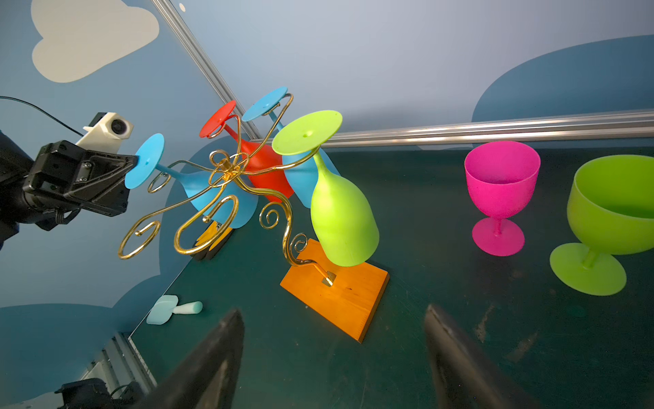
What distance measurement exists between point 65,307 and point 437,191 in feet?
3.19

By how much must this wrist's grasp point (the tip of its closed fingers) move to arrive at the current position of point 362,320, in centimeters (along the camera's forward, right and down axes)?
(30.0, 5.9, 16.3)

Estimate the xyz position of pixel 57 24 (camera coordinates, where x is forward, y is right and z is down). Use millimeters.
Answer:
(546, -650, -361)

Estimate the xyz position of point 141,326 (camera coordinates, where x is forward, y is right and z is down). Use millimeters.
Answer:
(646, -529, 366)

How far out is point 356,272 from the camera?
45.6cm

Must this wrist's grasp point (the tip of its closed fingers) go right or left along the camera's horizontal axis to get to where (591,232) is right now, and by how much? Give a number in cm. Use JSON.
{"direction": "right", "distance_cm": 29.3}

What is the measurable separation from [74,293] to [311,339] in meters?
0.66

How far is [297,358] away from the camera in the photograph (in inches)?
16.27

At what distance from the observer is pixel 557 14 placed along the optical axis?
0.35m

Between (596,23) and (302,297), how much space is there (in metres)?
0.65

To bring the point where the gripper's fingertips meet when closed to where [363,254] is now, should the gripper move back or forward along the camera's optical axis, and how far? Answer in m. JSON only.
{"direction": "forward", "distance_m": 0.199}

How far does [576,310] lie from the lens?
0.31 metres

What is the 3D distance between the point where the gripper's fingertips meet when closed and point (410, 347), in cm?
34.3

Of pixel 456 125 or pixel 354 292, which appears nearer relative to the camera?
pixel 354 292

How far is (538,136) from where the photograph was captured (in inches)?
17.09

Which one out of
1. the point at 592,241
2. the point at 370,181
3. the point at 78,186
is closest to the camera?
the point at 592,241

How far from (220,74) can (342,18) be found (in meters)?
0.52

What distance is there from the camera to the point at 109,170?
0.31m

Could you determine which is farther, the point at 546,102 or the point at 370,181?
the point at 370,181

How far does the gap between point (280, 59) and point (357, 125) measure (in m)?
0.28

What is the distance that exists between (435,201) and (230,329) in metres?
0.51

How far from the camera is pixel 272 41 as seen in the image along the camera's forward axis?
0.62m

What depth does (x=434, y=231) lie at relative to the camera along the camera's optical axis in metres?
0.46

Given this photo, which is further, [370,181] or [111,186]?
[370,181]

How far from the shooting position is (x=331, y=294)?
0.45m

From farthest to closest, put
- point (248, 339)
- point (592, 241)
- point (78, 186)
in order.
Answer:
point (248, 339) > point (78, 186) > point (592, 241)

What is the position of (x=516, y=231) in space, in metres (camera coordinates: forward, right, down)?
(0.401, 0.326, 0.072)
